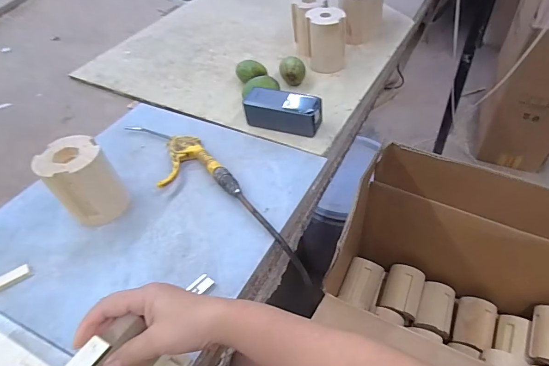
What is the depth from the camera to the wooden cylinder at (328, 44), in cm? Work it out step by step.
Opposite edges: (325, 7), (329, 73)
Actual size across the view ≈ 13.7 cm
Size in pixels = √((329 - 325)² + (73 - 7)²) = 66 px
Focal length ≈ 370 px
Distance = focal length × actual size / size in pixels = 370 × 13.7 / 66 = 76.8 cm
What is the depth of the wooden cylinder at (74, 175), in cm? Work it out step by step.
Opposite edges: (51, 142), (117, 218)
Actual size across the view ≈ 13.9 cm
Size in pixels = √((117 - 51)² + (218 - 142)²) = 101 px
Distance = focal length × actual size / size in pixels = 370 × 13.9 / 101 = 50.9 cm
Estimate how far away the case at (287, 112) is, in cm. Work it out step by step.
Opposite edges: (242, 103), (322, 118)
Actual size across the view ≈ 14.3 cm
Size in pixels = √((322 - 242)² + (118 - 103)²) = 81 px
Distance = focal length × actual size / size in pixels = 370 × 14.3 / 81 = 65.3 cm
